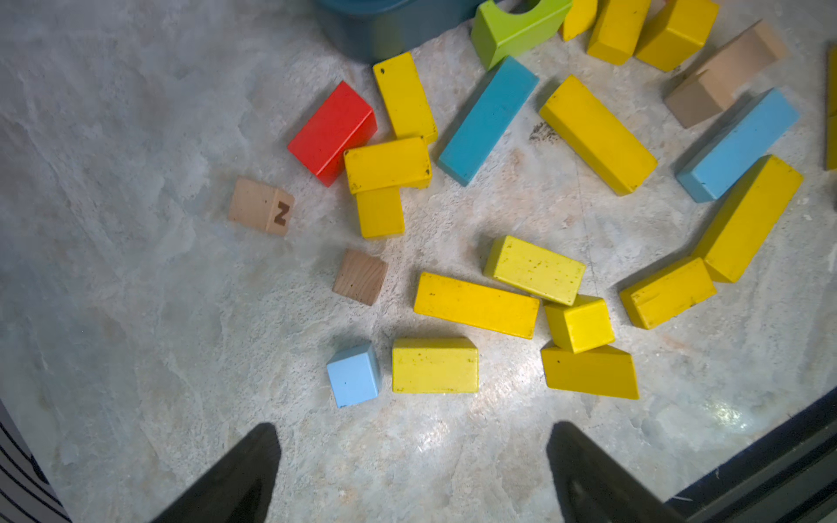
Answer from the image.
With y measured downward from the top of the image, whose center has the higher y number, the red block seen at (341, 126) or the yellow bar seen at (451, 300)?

the yellow bar

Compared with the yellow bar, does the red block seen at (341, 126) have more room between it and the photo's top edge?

no

